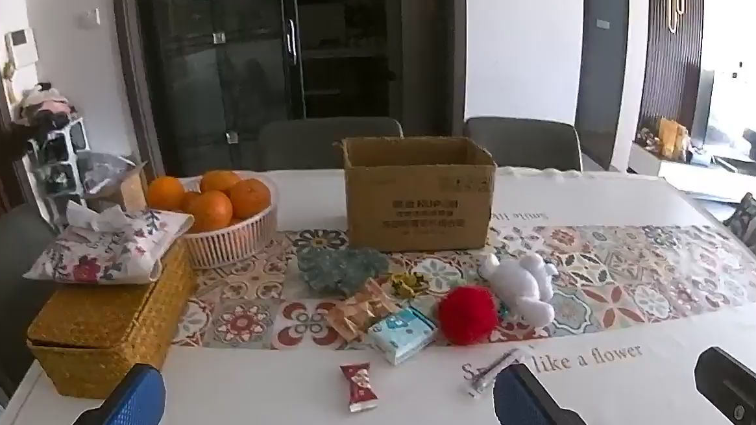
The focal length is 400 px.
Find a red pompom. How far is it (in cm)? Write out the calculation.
Location: (468, 317)
Edges: (462, 285), (472, 343)
Span in the image = sqrt((472 - 462)**2 + (343 - 285)**2) = 59 px
Real span ~ 7.2 cm
Depth = focal length * real span / span in the image = 400 * 7.2 / 59 = 48.8 cm
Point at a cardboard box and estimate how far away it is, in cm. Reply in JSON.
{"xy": [414, 194], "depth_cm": 58.8}
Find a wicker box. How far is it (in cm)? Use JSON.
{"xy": [90, 335], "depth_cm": 38.6}
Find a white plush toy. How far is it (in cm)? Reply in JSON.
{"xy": [522, 285], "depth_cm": 48.7}
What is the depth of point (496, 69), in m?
1.526
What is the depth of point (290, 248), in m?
0.681
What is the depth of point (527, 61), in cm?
149.0
